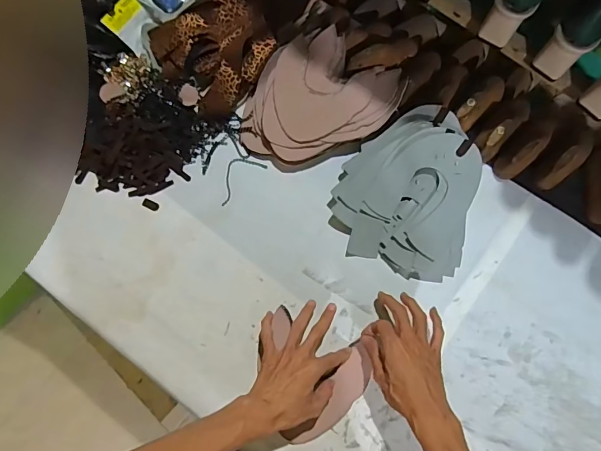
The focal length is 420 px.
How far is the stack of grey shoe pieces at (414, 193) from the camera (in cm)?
62.9
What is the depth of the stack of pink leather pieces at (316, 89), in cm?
68.6
